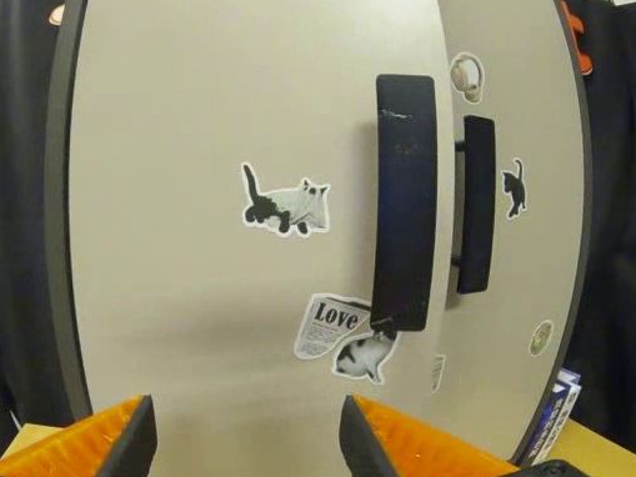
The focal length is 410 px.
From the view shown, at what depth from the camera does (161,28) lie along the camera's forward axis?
21.2 cm

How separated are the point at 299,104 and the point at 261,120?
0.03 metres

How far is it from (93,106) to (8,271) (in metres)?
0.61

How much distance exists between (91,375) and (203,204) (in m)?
0.16

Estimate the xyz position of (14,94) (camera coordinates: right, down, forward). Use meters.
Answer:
(-0.572, -0.320, 0.555)

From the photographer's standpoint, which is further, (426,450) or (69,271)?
(69,271)

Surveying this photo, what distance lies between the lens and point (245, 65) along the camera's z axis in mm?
223

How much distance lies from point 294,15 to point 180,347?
258mm

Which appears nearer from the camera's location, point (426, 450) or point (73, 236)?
point (426, 450)

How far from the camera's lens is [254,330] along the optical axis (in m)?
0.24

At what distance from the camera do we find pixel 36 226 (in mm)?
604

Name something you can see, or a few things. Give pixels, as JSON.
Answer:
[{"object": "black handle", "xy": [405, 201]}]

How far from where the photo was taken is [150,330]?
0.23m

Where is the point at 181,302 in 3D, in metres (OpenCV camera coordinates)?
(-0.084, 0.046, 0.236)

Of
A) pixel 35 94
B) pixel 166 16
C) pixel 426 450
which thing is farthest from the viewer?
pixel 35 94

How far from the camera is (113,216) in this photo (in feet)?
0.73

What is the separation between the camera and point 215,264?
0.771 ft

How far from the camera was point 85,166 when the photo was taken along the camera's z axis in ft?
0.71
